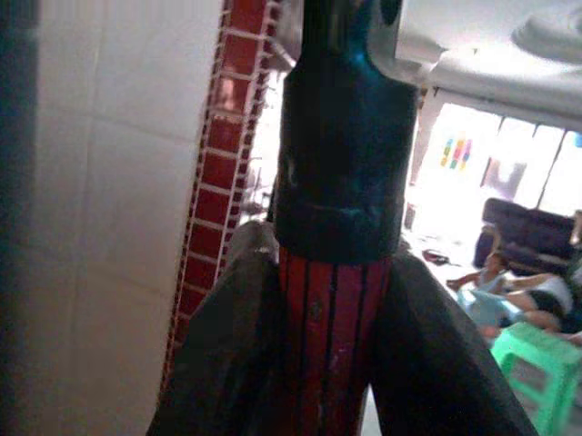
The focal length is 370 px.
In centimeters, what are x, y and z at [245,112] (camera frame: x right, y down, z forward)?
(-5.7, -12.5, 42.9)

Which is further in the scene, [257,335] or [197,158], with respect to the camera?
[197,158]

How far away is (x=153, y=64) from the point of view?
452mm

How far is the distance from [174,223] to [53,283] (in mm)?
267

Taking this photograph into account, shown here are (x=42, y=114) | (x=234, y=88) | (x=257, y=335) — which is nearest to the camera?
(x=257, y=335)

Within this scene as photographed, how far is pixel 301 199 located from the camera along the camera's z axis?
2.36 inches

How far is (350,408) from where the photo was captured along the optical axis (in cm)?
7.3

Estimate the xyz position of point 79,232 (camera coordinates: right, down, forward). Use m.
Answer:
(-0.323, 0.020, 0.556)

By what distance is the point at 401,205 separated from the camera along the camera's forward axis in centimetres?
6.2

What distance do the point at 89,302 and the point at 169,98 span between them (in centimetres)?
35.0

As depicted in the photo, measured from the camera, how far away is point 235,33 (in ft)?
1.355

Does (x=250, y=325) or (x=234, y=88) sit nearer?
(x=250, y=325)

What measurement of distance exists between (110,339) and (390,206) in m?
0.638

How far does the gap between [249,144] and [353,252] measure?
1.320ft

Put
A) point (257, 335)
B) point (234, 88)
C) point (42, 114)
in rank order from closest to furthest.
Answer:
point (257, 335)
point (234, 88)
point (42, 114)

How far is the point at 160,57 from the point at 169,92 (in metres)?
0.042

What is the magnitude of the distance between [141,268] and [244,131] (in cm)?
25.7

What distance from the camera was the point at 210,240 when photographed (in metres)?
0.483

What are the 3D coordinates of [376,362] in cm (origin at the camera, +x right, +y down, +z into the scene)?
(1.5, 2.6, 6.8)

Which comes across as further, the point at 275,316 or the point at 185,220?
the point at 185,220

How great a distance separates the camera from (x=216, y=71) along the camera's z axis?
42.9 cm

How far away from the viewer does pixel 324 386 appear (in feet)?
0.229

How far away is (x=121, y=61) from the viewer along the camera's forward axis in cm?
46.6
